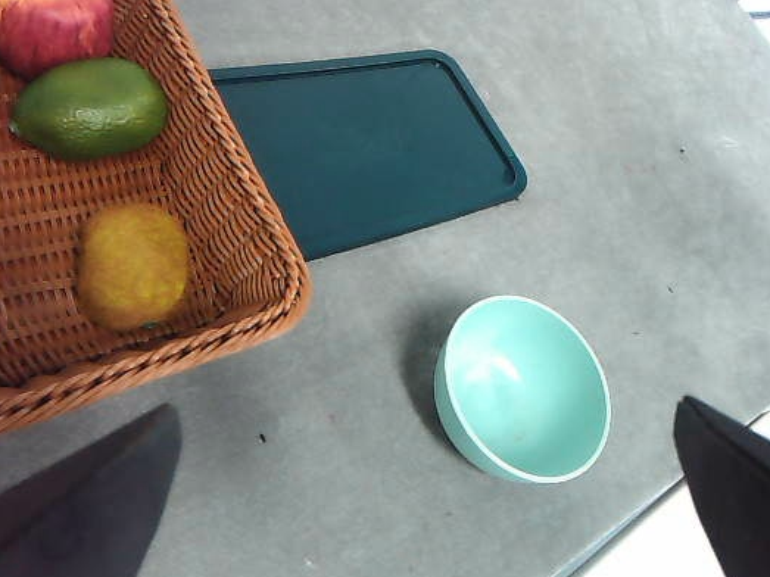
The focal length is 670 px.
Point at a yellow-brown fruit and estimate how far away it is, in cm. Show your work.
Position in the image: (133, 265)
Edges: (135, 203), (135, 328)
Size in the image = 328 − 203 = 125 px
Physical size ≈ 6.8 cm
Depth = focal length × physical size ÷ size in the image = 670 × 6.8 ÷ 125 = 36.4 cm
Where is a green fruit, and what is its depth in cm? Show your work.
Position in the image: (90, 106)
Edges: (88, 59), (88, 159)
Size in the image = 159 − 59 = 100 px
Physical size ≈ 5.6 cm
Depth = focal length × physical size ÷ size in the image = 670 × 5.6 ÷ 100 = 37.5 cm
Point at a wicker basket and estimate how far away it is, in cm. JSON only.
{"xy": [236, 221], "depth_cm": 39.1}
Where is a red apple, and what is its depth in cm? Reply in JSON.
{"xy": [46, 6], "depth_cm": 36.9}
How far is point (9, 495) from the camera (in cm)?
8.9
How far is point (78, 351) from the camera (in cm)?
35.3
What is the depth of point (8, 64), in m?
0.39
